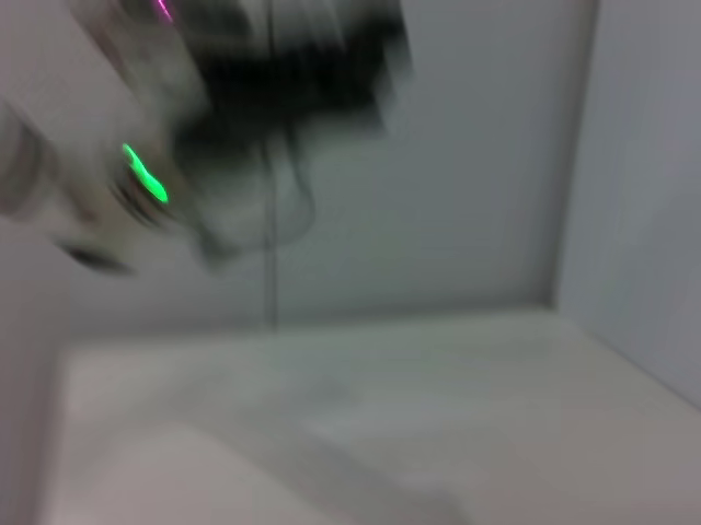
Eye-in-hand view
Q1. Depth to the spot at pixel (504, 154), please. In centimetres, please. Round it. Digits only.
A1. 85

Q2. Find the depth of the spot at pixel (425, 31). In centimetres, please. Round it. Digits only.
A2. 78

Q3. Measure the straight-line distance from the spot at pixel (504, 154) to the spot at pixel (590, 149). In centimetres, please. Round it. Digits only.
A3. 11

